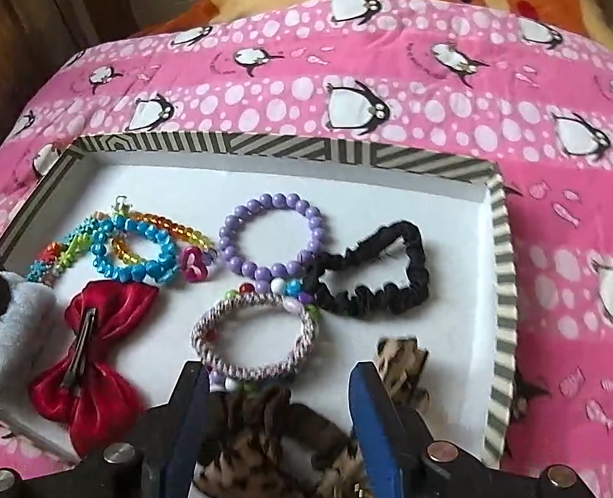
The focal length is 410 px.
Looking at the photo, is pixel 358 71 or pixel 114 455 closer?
pixel 114 455

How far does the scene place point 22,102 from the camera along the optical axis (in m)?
0.53

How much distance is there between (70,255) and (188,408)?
8.77 inches

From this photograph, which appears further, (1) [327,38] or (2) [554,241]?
(1) [327,38]

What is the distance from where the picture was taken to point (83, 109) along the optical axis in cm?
37.6

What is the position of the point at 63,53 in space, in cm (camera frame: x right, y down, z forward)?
(-42.9, -36.4, 59.0)

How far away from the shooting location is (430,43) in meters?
0.34

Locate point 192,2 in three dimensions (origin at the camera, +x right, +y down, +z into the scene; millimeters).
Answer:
(-209, -480, 670)

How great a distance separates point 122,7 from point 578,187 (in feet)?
2.69

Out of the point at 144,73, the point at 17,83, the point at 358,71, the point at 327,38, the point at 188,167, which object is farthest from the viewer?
the point at 17,83

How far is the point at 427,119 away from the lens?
30.7cm

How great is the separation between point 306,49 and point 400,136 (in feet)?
0.46

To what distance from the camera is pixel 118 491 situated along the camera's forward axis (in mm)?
63

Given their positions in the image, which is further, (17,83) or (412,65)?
(17,83)

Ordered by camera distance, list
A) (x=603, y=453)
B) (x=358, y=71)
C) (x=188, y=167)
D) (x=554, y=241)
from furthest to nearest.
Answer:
(x=358, y=71) → (x=188, y=167) → (x=554, y=241) → (x=603, y=453)

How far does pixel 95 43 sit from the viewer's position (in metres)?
0.64

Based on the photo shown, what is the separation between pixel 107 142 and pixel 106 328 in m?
0.17

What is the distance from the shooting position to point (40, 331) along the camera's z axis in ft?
0.70

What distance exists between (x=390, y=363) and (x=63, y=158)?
0.29m

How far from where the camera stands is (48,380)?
0.637 feet

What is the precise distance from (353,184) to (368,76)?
11.8cm

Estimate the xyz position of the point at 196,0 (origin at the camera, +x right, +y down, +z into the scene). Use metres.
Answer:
(-0.198, -0.480, 0.664)

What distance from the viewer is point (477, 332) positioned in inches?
8.12
